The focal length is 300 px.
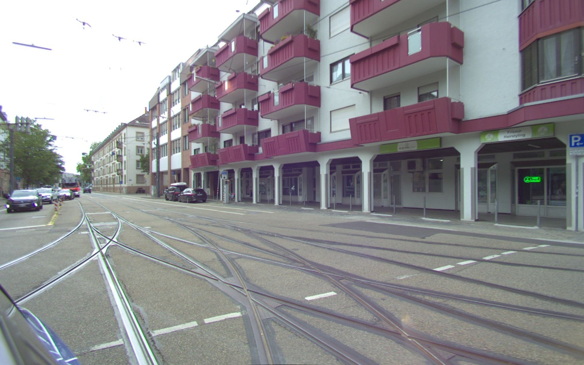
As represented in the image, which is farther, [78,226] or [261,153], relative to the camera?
[261,153]

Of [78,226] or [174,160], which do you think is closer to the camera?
[78,226]

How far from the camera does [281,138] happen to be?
19.5 meters

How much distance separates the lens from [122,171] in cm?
7264

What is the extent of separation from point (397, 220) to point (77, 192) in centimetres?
5310

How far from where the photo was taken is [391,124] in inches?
520

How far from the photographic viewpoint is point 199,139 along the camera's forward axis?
30632 millimetres

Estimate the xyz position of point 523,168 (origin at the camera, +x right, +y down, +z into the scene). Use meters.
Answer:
(10.76, -0.57, 13.84)

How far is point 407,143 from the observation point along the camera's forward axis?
13.9 m

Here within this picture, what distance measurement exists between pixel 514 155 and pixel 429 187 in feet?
14.2

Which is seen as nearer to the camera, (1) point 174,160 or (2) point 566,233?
(2) point 566,233

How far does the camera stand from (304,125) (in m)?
20.5

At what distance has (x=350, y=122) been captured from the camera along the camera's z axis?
16.9 meters

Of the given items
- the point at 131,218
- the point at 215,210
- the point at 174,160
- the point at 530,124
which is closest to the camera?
the point at 530,124

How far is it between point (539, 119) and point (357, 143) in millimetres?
6934

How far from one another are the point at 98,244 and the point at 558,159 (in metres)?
17.6

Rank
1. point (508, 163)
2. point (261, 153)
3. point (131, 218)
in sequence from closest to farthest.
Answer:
point (508, 163)
point (131, 218)
point (261, 153)

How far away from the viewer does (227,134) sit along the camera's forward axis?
27.8 m

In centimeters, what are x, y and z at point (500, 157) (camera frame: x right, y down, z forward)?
(1022, -111, 1455)

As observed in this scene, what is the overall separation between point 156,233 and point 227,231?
240 centimetres

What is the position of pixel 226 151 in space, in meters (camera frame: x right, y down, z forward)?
(-5.26, -2.46, 26.08)

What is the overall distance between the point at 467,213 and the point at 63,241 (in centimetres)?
1648

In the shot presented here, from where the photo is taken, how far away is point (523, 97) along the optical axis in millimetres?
10578
